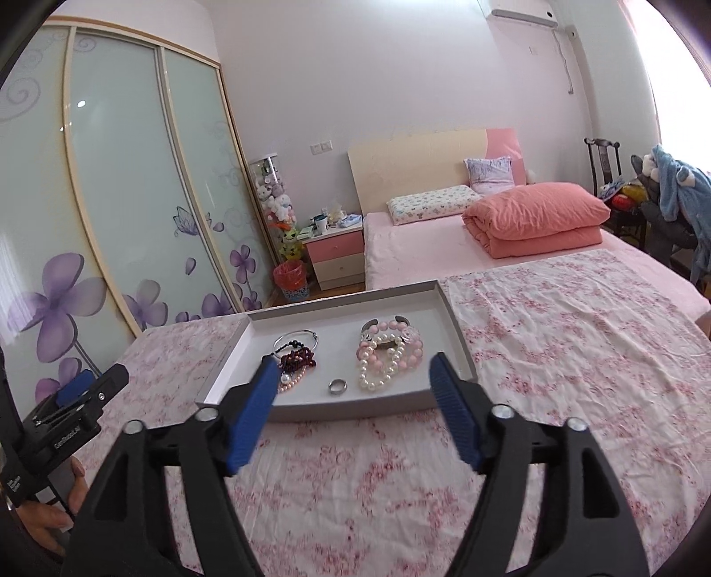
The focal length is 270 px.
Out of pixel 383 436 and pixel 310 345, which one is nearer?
pixel 383 436

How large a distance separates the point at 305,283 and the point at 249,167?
1.15 metres

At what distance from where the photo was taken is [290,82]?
176.4cm

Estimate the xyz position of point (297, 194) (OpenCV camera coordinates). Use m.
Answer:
(-0.497, -0.805, 2.221)

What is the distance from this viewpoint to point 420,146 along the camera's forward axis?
1934mm

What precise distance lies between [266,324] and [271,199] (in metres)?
1.85

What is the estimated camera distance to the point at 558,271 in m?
0.39

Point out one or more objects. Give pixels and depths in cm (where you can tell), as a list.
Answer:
- silver ring [337,386]
- floral cloth [578,337]: 25.5 cm
- silver bangle [297,338]
- shallow grey tray [458,337]: 30.5 cm
- white pearl bracelet [382,371]

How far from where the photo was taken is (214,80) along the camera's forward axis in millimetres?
1599

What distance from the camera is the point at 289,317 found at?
0.45 m

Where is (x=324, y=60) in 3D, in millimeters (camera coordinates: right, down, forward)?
(-255, -1879, 1667)

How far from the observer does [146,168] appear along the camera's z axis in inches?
40.11

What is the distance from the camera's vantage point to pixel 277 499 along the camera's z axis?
18.8cm

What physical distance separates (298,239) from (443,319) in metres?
1.80

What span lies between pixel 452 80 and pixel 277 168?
1.66 m

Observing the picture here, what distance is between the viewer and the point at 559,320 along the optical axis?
0.29 meters

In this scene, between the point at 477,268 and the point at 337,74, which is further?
the point at 337,74

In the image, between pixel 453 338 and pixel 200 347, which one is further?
pixel 200 347
